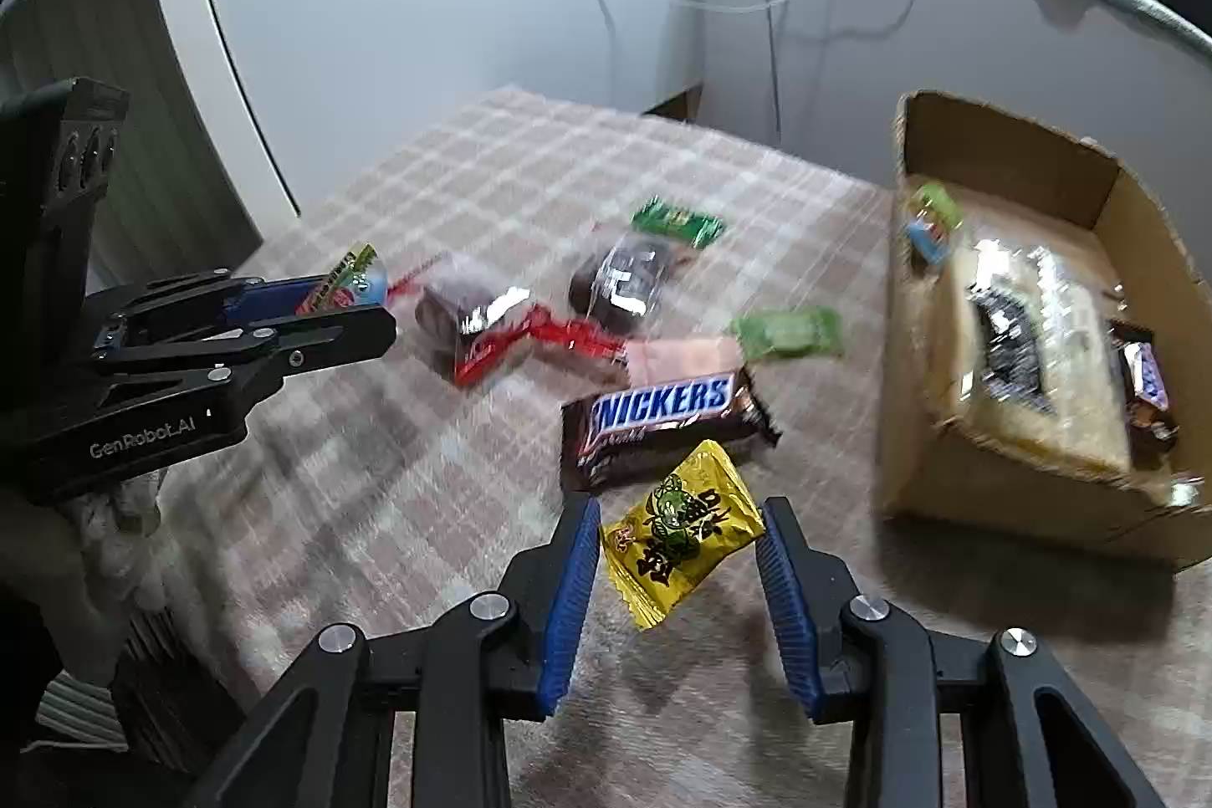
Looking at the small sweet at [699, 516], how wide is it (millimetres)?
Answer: 23 millimetres
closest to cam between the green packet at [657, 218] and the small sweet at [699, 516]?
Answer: the small sweet
